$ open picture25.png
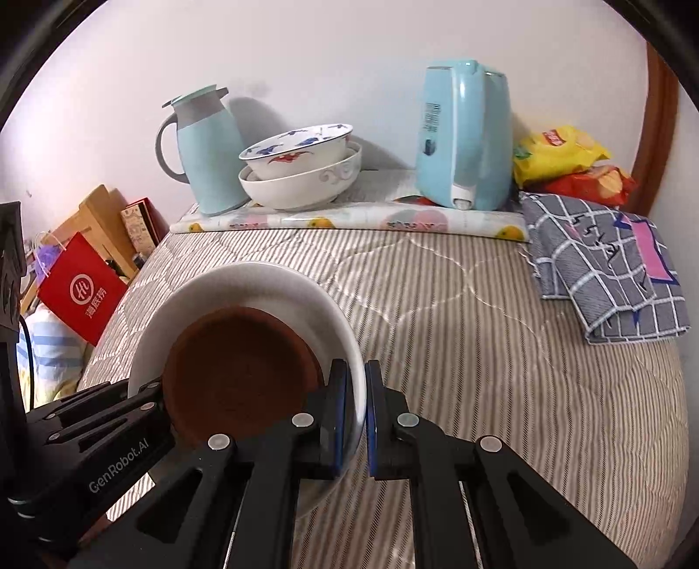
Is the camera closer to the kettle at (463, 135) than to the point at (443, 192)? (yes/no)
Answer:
Yes.
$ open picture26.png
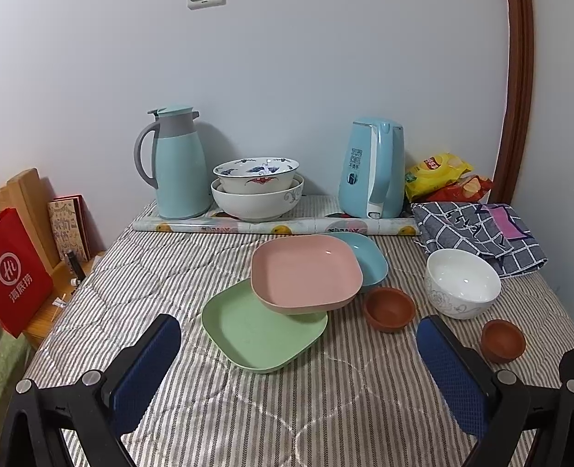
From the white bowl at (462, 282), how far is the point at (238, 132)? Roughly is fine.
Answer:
They're about 570 mm apart.
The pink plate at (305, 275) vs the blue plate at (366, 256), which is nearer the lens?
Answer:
I'd say the pink plate.
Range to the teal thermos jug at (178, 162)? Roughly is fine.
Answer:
I'd say 551 mm.
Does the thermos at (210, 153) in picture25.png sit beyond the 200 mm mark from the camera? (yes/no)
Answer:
Yes.
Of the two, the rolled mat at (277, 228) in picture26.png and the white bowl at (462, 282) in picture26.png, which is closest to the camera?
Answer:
The white bowl, by the look of it.
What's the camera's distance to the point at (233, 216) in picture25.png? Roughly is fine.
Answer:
390 mm, roughly.
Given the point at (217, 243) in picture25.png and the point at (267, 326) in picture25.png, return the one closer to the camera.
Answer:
The point at (267, 326) in picture25.png is nearer.
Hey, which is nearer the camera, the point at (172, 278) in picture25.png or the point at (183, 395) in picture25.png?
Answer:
That would be the point at (183, 395) in picture25.png.
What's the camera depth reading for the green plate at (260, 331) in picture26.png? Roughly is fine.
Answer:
That's 351 mm.
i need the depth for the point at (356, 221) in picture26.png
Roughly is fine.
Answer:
About 534 mm from the camera.
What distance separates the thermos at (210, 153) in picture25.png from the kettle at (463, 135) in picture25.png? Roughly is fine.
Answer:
About 391 mm.
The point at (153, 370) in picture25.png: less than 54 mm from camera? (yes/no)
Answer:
No.
